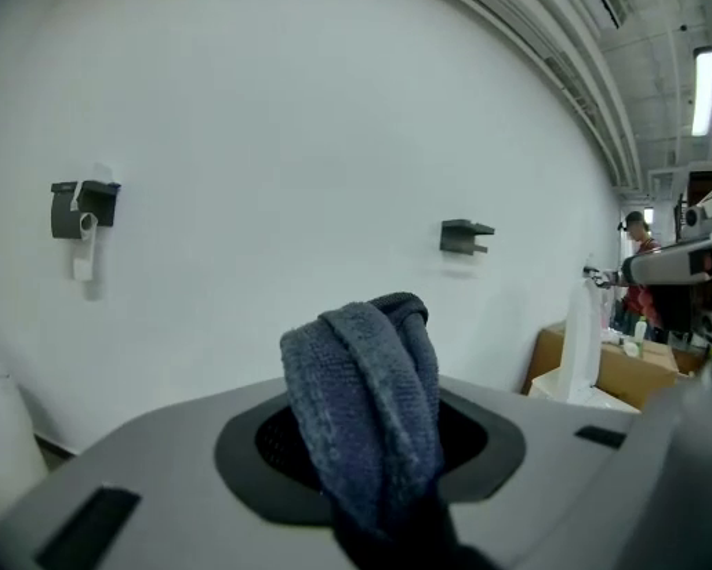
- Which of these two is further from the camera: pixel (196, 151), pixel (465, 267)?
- Pixel (465, 267)
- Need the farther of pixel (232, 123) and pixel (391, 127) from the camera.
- Pixel (391, 127)
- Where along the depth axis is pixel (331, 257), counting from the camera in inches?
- 21.2 inches
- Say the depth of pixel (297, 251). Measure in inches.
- 20.0 inches
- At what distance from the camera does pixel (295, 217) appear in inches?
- 19.5 inches
